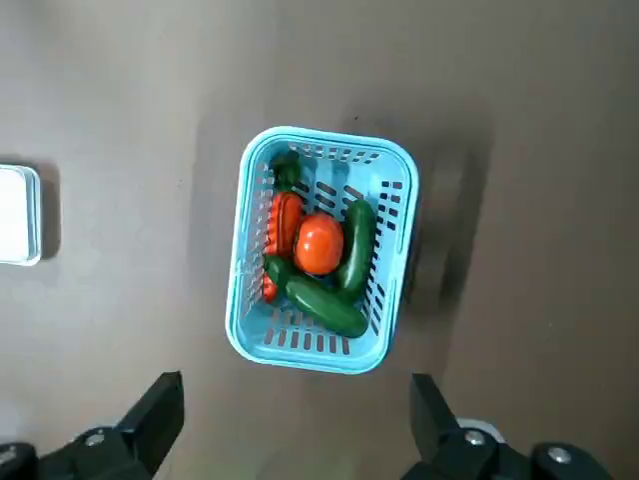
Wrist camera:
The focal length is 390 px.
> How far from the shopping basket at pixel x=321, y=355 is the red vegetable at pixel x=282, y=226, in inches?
~7.3 inches
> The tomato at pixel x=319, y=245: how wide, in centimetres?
That'd be about 6.5 centimetres.
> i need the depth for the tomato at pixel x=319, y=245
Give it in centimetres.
51.4 centimetres, roughly.
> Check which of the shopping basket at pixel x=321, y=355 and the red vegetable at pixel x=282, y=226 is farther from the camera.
The red vegetable is the more distant one.
